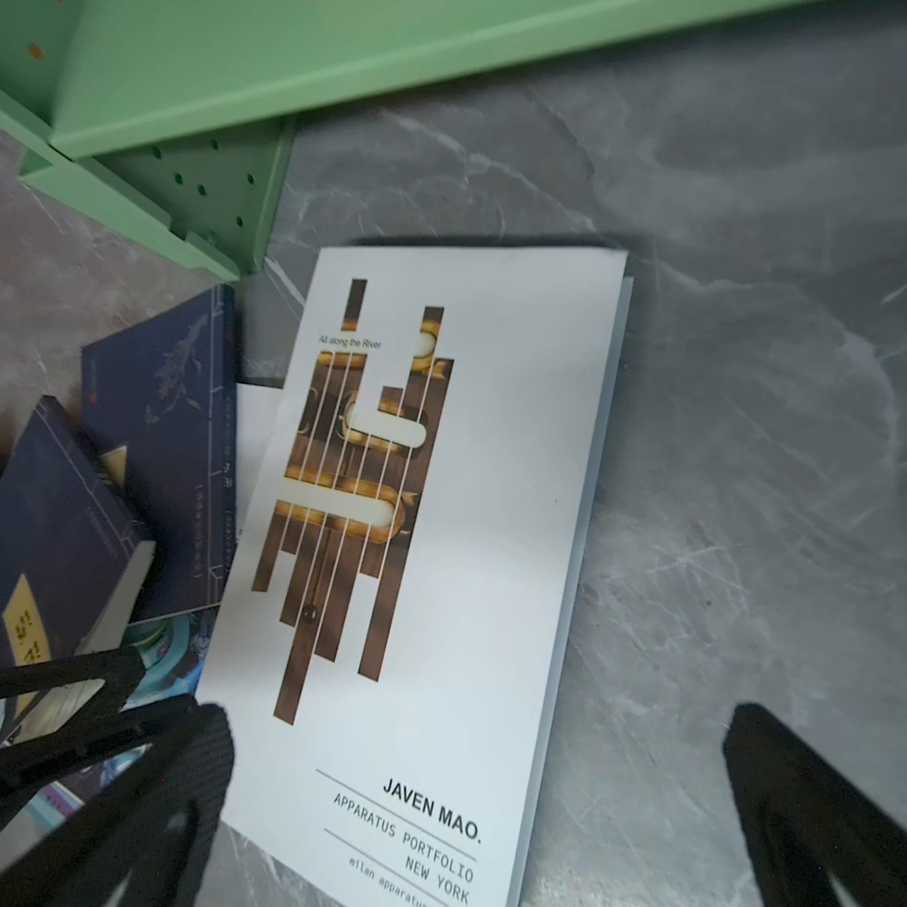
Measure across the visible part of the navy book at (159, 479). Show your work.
Actual span: about 18.4 cm
Endpoints: (159, 315), (159, 617)
Span in pixels = 617 - 315 = 302 px
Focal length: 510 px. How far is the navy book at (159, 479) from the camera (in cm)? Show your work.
Distance = focal length * actual span / span in pixels = 510 * 18.4 / 302 = 31.1 cm
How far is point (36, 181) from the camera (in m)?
0.275
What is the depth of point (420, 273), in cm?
26.1
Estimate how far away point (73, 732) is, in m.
0.146
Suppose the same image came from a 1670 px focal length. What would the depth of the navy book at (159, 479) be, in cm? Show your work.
Distance = focal length * actual span / span in pixels = 1670 * 18.4 / 302 = 101.7 cm
